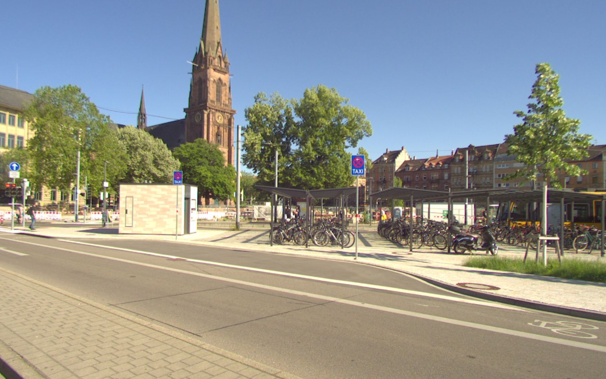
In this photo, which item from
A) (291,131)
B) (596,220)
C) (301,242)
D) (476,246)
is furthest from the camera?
(291,131)

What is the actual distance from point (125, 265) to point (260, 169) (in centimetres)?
5183

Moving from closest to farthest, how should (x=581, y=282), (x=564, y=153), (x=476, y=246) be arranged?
(x=581, y=282)
(x=564, y=153)
(x=476, y=246)

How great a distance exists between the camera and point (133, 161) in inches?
2653

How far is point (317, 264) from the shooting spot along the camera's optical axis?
1117cm

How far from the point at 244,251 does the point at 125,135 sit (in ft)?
217

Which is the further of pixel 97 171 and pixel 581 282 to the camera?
pixel 97 171

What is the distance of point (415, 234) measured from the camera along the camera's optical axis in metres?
17.2

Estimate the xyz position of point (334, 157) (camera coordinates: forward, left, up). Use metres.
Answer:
(58.87, -4.62, 4.58)

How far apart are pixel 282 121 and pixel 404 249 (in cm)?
5444

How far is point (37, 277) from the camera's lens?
312 inches

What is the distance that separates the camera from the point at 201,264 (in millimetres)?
11128

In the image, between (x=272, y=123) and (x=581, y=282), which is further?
(x=272, y=123)

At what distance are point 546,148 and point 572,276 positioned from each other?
3.58m

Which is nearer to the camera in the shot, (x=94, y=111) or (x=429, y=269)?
(x=429, y=269)

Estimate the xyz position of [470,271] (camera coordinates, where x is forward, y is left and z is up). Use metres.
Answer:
(10.52, -4.33, -2.09)

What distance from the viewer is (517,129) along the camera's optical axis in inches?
511

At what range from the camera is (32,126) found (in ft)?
210

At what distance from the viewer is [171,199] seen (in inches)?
855

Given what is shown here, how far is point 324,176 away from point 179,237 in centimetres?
3713

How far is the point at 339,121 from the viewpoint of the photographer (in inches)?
2399

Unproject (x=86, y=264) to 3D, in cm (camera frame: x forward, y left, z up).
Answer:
(1028, 582, -196)

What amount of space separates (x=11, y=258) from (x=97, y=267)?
3.58m
